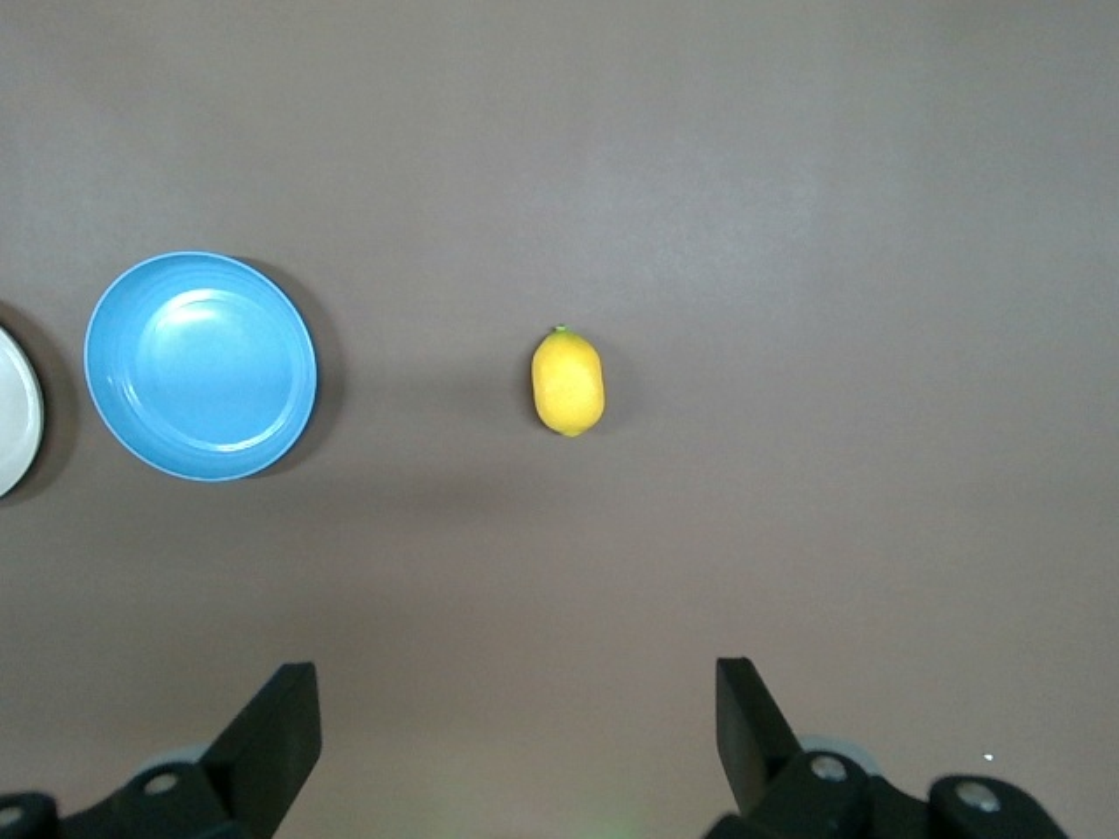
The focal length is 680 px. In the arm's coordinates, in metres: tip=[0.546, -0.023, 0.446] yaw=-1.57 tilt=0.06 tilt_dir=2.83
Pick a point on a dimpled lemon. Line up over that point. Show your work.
Dimpled lemon: at (569, 392)
Spot straight below the gripper: (554, 413)
Offset right in the picture: about 0.012 m
Offset up in the picture: about 0.018 m
Picture right, in the arm's axes = (cos(yaw), sin(yaw)) = (cos(-1.57), sin(-1.57)) = (0.001, -1.000)
Picture up, in the arm's axes = (-sin(yaw), cos(yaw)) = (1.000, 0.001)
Move = offset right * picture right + offset up * picture up = 0.012 * (0.001, -1.000) + 0.018 * (1.000, 0.001) = (0.018, -0.012) m
Goal = tip + move = (0.546, -0.023) + (0.018, -0.012) = (0.564, -0.035) m
Length of the move = sqrt(0.018^2 + (-0.012)^2) = 0.022 m
Lined up to begin with (within 0.02 m)? 0.022 >= 0.02, so no
